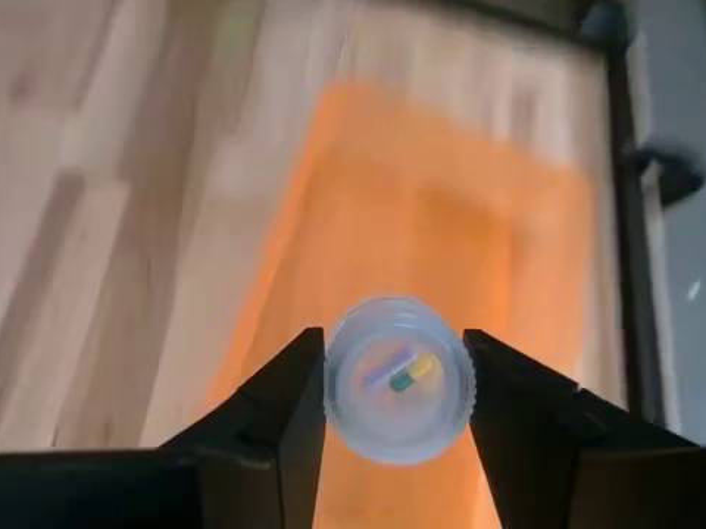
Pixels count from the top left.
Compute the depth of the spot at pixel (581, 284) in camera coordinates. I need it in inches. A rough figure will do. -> 14
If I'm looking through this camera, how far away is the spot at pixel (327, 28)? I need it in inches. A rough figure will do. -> 15
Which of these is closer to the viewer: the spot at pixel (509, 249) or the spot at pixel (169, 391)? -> spot at pixel (169, 391)
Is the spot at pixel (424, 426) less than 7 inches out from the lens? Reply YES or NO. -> YES
